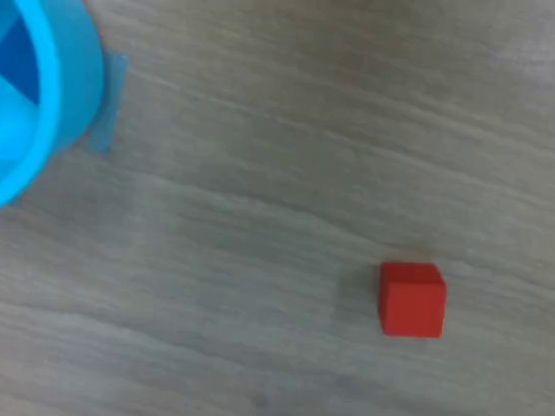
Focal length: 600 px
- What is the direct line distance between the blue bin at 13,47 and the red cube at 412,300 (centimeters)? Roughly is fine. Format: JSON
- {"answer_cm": 19}
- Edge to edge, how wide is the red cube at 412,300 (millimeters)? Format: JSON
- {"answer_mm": 29}
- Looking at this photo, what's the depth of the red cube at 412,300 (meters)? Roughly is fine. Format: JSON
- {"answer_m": 0.26}
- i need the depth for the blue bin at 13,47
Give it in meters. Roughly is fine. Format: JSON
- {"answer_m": 0.23}
